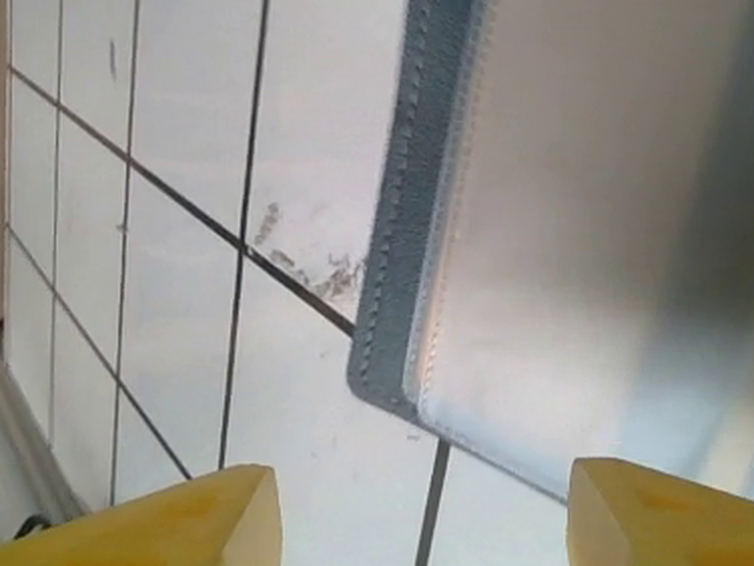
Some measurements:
Question: Q: in the gripper's own frame, how should the end effector translate to align with the wallet near (708,123)? Answer in centimeters. Answer in JSON. Use signs: + is right and up.
Answer: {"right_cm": 3.8, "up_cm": 3.6}

Question: Along the line the hand is pointing, how far ahead of the fingertips does the wallet near (708,123) lie? Answer in centimeters. Answer in JSON.
Answer: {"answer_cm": 3.2}

